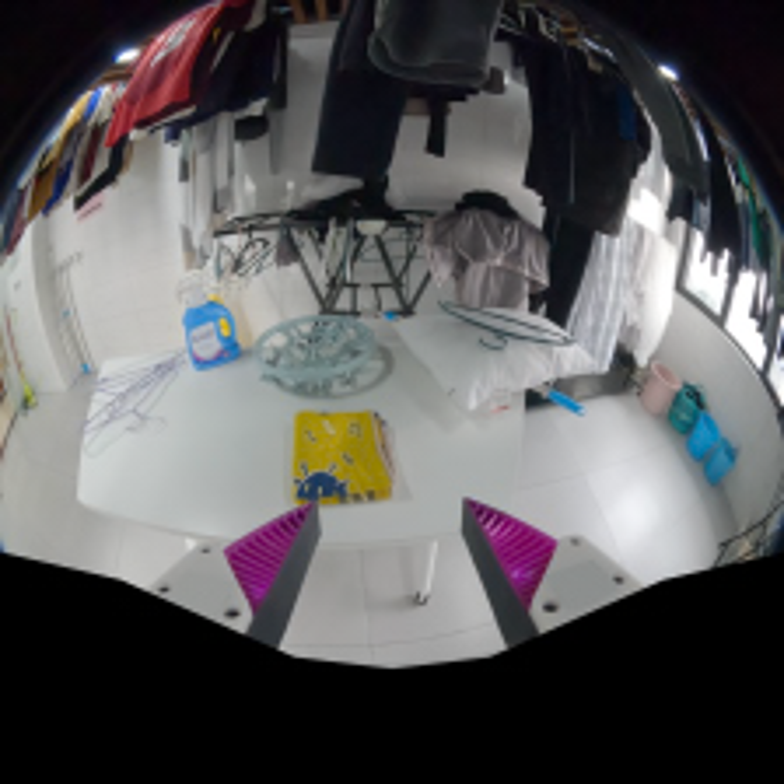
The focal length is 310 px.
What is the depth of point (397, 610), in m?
0.950
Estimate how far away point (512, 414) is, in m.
0.686
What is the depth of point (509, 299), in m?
1.287
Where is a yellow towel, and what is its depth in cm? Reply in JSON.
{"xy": [337, 460], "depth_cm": 53.2}
